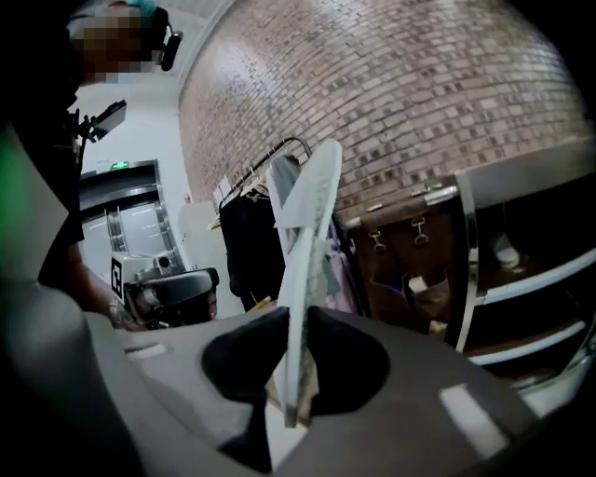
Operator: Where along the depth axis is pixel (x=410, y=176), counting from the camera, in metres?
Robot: About 0.541 metres
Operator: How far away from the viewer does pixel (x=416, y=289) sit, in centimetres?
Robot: About 25.8 centimetres
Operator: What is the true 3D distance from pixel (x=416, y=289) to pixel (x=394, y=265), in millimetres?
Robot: About 84 millimetres
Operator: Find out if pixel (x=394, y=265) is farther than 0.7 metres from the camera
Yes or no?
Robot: No
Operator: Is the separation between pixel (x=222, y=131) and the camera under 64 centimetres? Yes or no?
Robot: No
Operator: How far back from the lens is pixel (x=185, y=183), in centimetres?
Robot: About 213.1 centimetres
